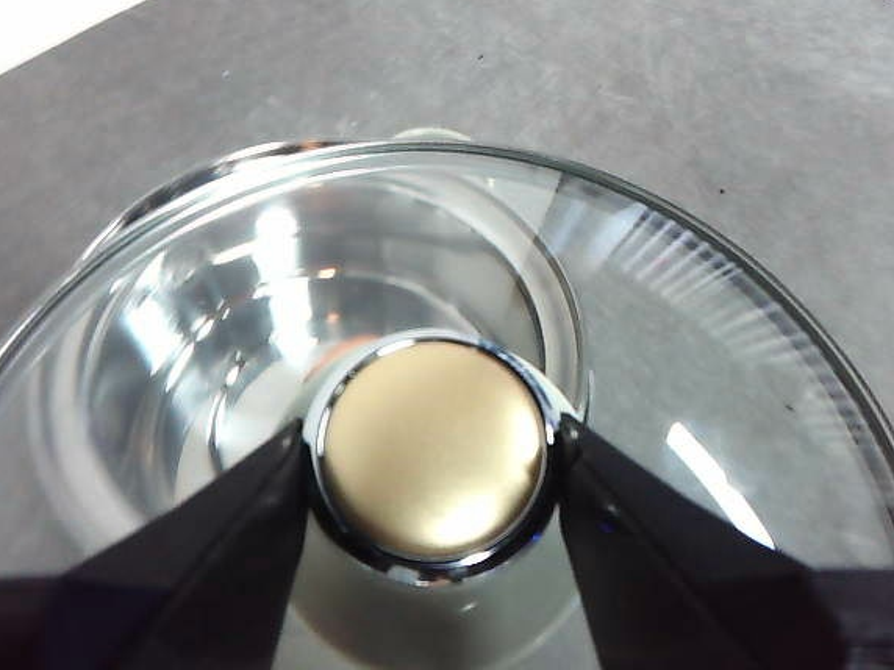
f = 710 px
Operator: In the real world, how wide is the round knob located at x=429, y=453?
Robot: Around 4.2 cm, I'd say.
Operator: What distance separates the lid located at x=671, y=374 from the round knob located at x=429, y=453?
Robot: It's about 39.0 cm.
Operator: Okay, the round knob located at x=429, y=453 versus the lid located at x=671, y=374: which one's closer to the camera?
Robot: That would be the round knob.
